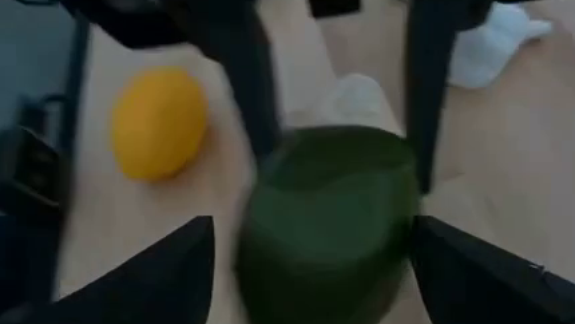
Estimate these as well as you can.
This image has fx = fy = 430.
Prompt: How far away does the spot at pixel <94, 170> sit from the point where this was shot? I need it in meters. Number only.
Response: 0.298

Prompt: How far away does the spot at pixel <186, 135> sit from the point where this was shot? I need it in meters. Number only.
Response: 0.268

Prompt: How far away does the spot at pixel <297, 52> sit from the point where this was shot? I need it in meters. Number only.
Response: 0.311

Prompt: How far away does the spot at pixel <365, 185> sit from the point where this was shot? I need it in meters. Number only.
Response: 0.111

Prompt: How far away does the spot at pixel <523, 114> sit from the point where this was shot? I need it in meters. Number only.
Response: 0.242

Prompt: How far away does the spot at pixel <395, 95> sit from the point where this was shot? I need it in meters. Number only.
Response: 0.270

